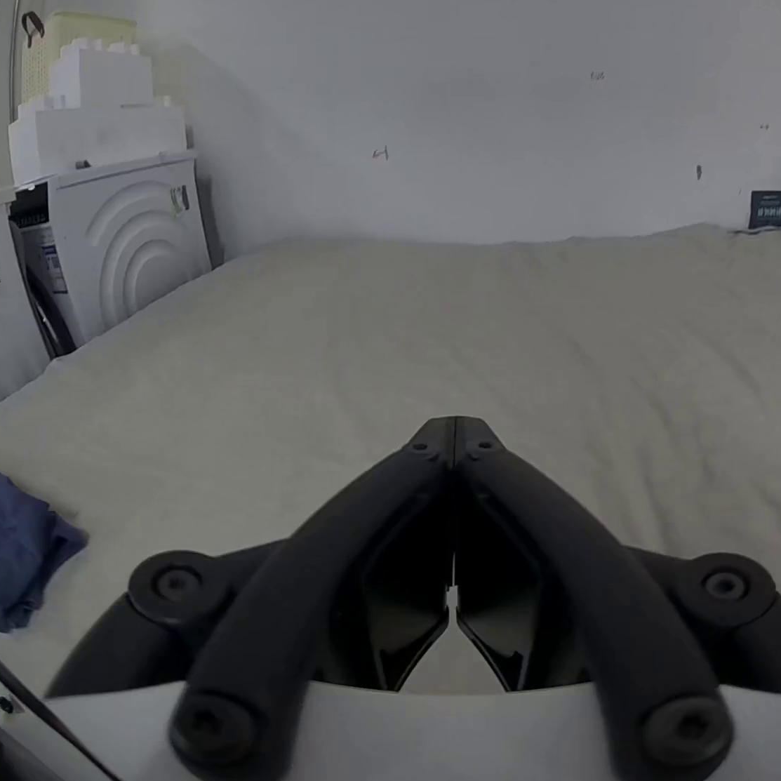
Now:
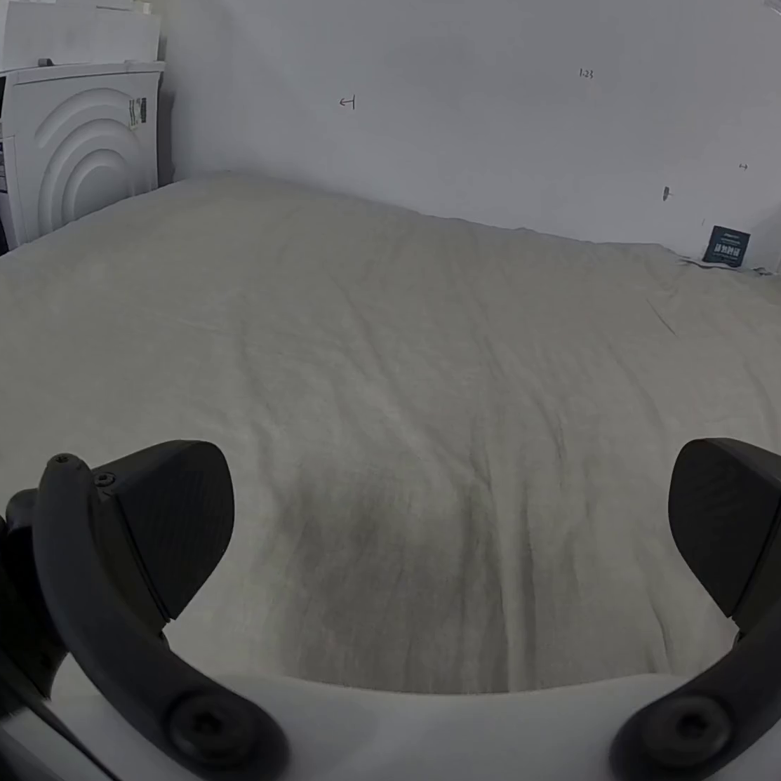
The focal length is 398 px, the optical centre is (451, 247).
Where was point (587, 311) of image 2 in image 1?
[656, 297]
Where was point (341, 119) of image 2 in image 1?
[377, 171]
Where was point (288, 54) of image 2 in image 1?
[313, 120]
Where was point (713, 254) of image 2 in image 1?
[757, 219]
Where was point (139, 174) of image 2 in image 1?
[191, 259]
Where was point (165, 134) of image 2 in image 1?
[208, 218]
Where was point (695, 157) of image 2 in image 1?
[718, 130]
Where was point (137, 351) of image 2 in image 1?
[239, 415]
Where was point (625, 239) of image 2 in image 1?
[671, 225]
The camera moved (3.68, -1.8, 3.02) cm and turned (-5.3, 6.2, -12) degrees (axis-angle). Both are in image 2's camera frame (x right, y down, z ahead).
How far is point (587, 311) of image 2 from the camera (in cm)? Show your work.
Same point in image 1: (656, 297)
Lens distortion: too large to triangulate
Estimated depth ~ 66.6 cm
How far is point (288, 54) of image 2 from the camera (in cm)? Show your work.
Same point in image 1: (313, 120)
Lens distortion: too large to triangulate
Estimated depth ~ 100.9 cm
